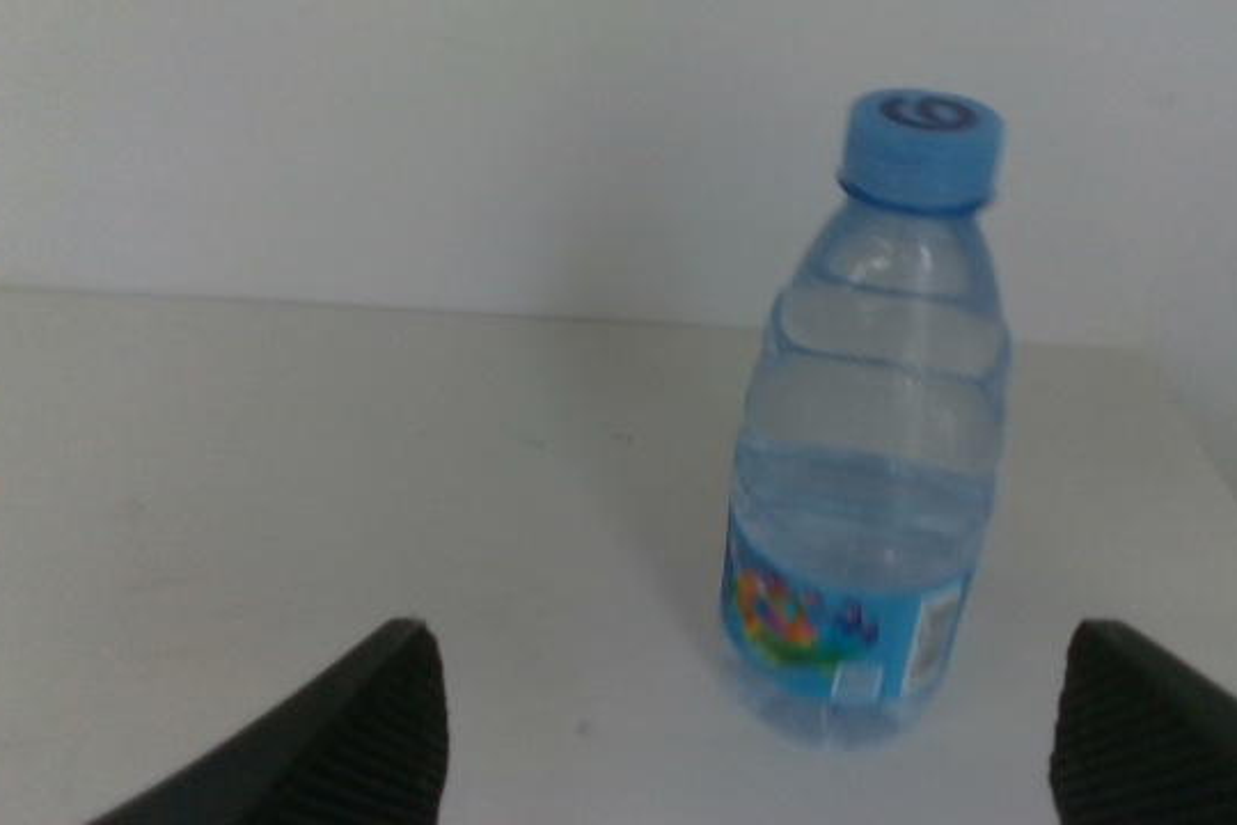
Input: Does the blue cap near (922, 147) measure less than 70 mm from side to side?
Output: yep
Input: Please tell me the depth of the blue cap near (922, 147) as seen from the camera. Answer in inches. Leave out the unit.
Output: 7.8
